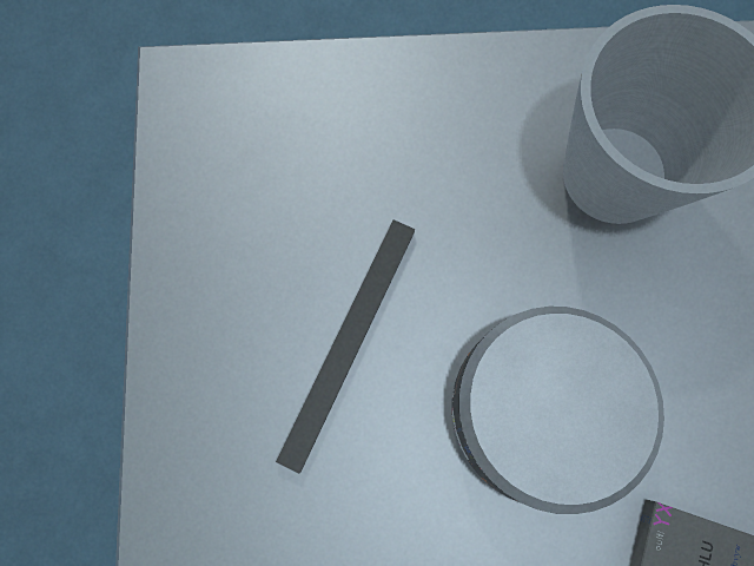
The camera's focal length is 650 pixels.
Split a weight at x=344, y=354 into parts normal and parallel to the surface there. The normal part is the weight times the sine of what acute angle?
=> 90°
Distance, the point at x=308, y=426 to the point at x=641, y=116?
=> 21.8 cm
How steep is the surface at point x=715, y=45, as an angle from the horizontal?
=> 80°
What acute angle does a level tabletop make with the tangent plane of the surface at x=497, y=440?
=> 0°
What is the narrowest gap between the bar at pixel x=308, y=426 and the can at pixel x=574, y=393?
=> 4.6 cm
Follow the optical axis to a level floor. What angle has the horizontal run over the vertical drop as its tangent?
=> 14°
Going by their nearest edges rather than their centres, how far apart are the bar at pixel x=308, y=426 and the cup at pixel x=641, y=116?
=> 7.7 cm
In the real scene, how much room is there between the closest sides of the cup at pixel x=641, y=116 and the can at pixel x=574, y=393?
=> 4.9 cm
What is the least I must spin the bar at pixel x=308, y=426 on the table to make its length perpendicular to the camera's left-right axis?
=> 24°
